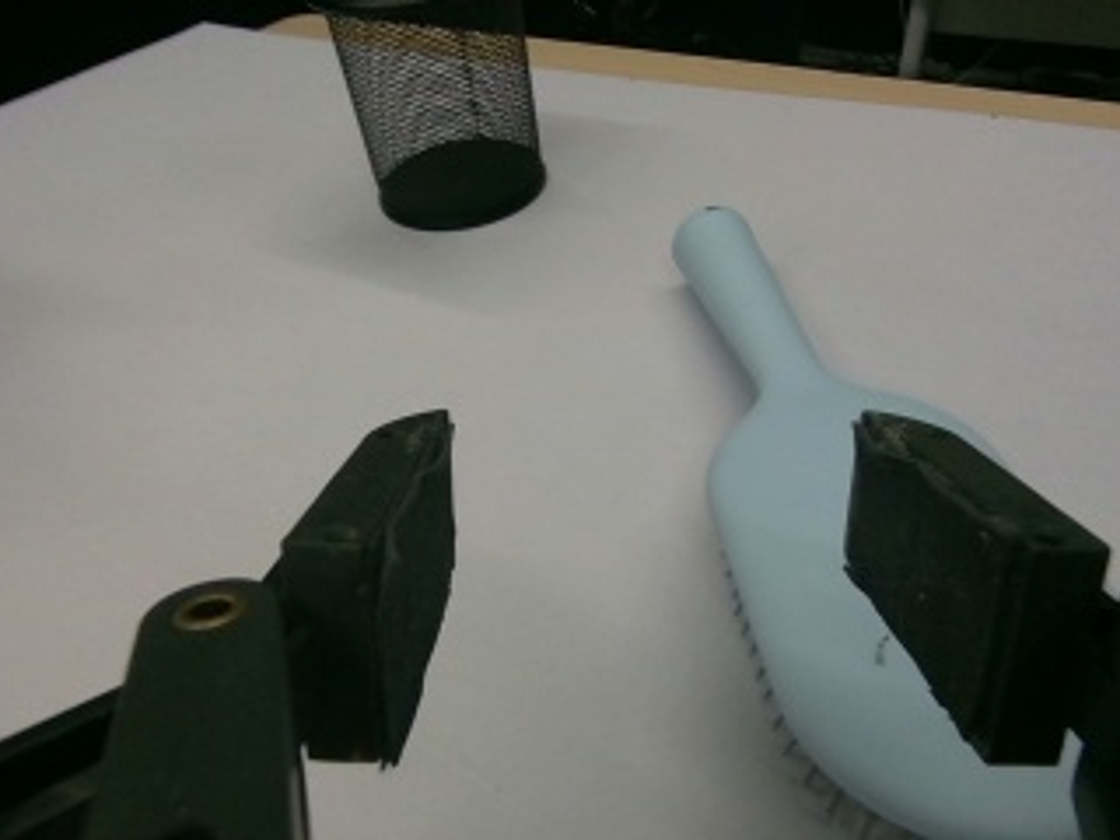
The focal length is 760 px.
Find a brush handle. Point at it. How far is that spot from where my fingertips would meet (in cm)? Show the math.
Where the fingertips would meet: pixel (646, 463), depth ≈ 11.2 cm
Brush handle: pixel (719, 257), depth ≈ 26.3 cm
Ahead = object depth − fingertip depth = 26.3 − 11.2 = 15.1 cm
Right of the fingertips ≈ 3.7 cm
Down from the fingertips ≈ -6.3 cm
Straight-line distance = √(ahead² + right² + down²) = √(15.1² + 3.7² + (-6.3)²) = 16.8 cm
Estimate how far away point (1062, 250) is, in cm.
29.7
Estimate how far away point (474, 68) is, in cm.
30.6
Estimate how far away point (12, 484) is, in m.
0.26
